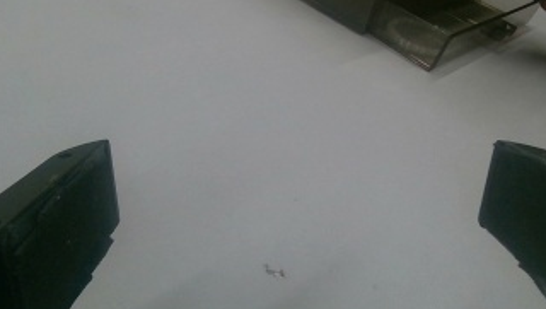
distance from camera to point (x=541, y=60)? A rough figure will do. 15 in
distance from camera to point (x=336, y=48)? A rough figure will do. 12 in
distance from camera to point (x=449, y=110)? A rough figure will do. 10 in
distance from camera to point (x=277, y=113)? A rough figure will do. 8 in
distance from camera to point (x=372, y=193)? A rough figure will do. 7 in
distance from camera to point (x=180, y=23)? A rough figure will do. 11 in
